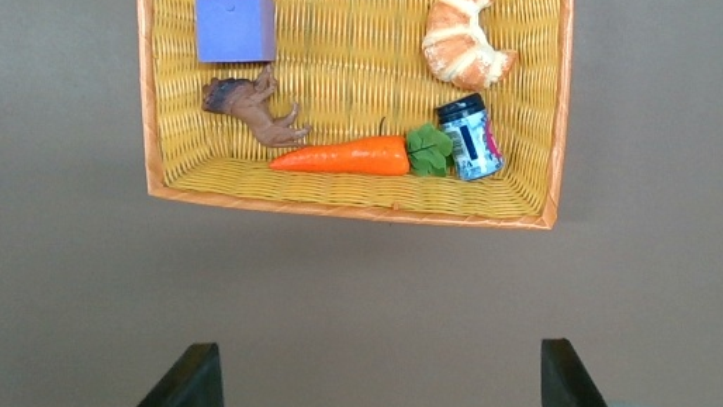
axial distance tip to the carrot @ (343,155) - 15 inches
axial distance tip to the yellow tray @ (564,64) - 14 inches
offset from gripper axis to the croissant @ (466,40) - 2 inches to the right / 5 inches up
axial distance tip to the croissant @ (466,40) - 14 inches
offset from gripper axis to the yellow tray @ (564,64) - 6 inches to the right / 4 inches up
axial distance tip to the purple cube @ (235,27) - 14 inches
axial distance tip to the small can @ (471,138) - 14 inches
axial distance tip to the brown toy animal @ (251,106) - 15 inches
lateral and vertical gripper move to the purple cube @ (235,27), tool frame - 6 inches to the left / 5 inches up
